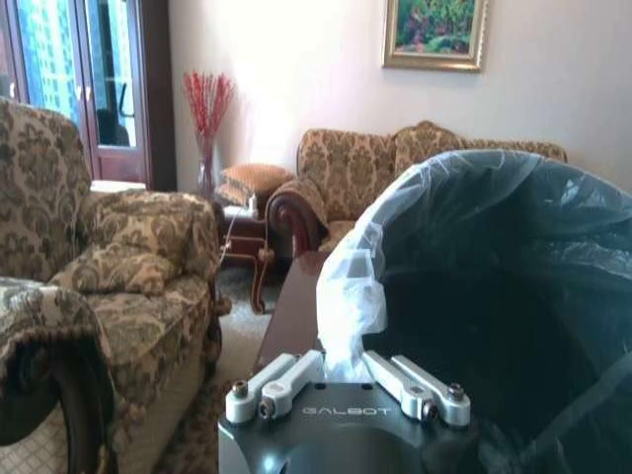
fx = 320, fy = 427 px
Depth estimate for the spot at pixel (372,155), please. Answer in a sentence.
The spot at pixel (372,155) appears at a camera distance of 2.5 m.
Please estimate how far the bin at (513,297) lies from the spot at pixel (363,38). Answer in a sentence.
Measured point to point, the bin at (513,297) and the spot at pixel (363,38) are 2.7 m apart.
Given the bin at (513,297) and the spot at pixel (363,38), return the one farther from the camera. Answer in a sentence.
Measured from the camera, the farther of the bin at (513,297) and the spot at pixel (363,38) is the spot at pixel (363,38).
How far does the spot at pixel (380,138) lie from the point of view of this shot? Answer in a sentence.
The distance from the camera to the spot at pixel (380,138) is 2.6 m.
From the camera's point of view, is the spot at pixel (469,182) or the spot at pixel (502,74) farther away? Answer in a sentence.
From the camera's viewpoint, the farther of the spot at pixel (502,74) and the spot at pixel (469,182) is the spot at pixel (502,74).
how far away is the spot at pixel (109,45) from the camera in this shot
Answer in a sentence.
The spot at pixel (109,45) has a depth from the camera of 2.4 m.
